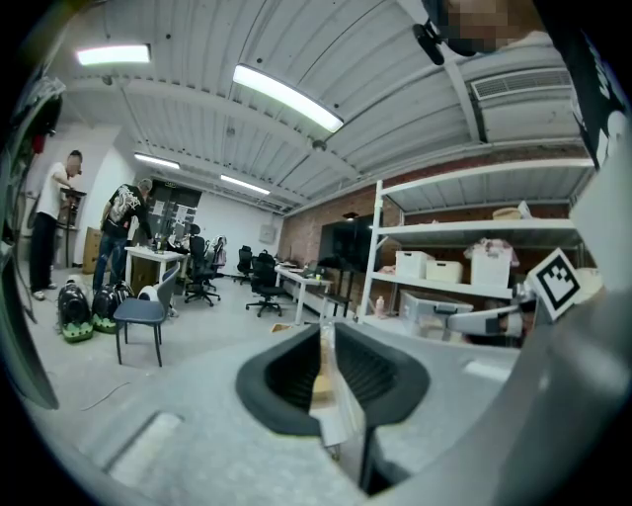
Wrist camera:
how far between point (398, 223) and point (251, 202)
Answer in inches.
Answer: ~163.9 inches
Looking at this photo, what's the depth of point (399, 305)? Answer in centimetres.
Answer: ~158.1 centimetres
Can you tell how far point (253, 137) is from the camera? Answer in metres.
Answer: ~1.963 metres
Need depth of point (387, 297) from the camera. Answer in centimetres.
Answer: ~177.7 centimetres
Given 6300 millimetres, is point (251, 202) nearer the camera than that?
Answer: Yes
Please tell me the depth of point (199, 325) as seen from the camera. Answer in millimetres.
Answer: ~1366 millimetres
